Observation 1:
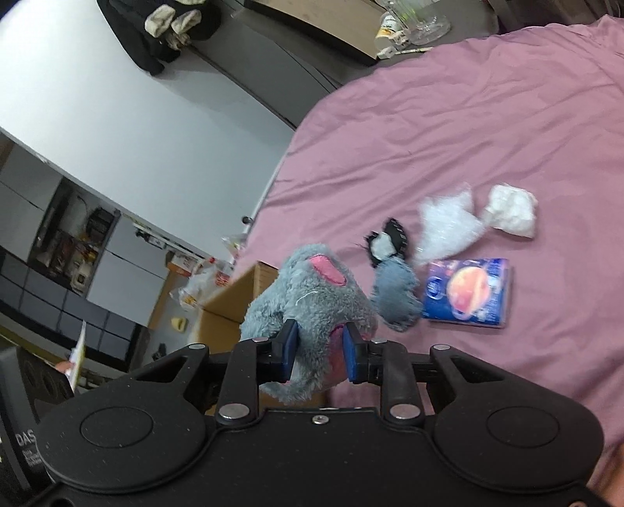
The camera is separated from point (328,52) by 0.649 m.
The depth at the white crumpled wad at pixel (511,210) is 0.192 m.
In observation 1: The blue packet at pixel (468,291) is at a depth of 0.205 m.
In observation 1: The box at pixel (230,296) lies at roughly 0.374 m from the camera.
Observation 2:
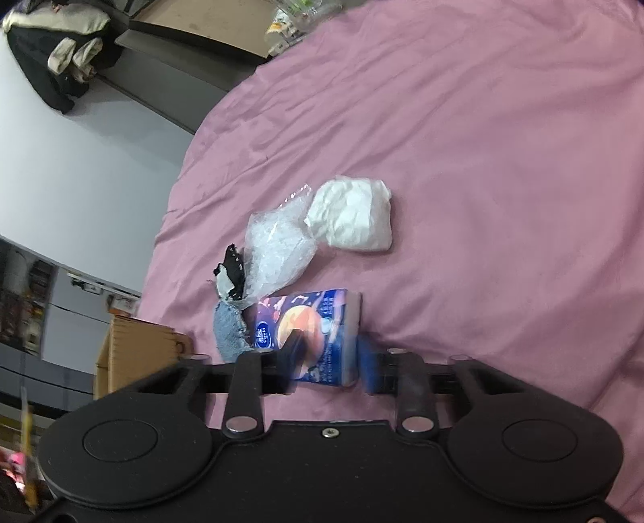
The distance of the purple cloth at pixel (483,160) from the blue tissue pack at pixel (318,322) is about 0.124 m.
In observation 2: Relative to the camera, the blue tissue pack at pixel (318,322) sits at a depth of 0.139 m.
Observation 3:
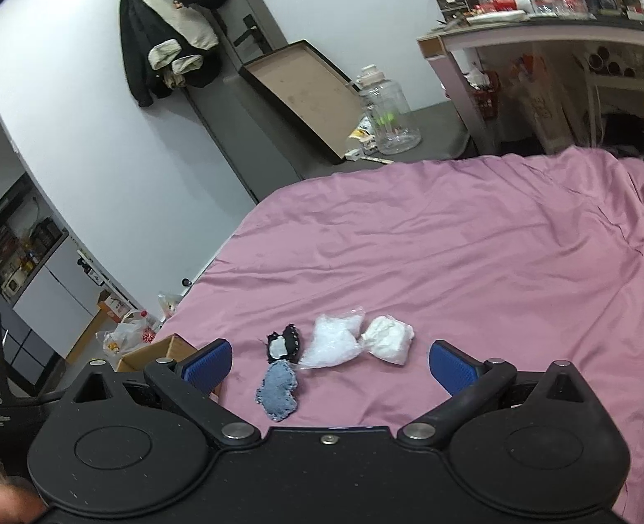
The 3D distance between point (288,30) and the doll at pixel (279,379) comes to 1.169 m.
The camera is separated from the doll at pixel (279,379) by 0.306 m.
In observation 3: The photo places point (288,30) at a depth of 0.921 m.
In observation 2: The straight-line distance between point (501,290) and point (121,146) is 1.640 m.
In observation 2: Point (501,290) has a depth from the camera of 0.120 m.
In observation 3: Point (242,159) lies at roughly 1.629 m from the camera.
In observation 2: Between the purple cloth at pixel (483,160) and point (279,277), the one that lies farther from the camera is point (279,277).
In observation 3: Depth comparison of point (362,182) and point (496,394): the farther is point (362,182).
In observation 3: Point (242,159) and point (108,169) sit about 0.744 m from each other.
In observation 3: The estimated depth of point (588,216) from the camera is 0.278 m.
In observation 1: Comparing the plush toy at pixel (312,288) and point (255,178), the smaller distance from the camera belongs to the plush toy at pixel (312,288).
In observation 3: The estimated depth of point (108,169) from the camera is 1.174 m.
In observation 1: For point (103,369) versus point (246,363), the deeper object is point (103,369).
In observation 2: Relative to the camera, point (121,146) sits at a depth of 1.146 m.
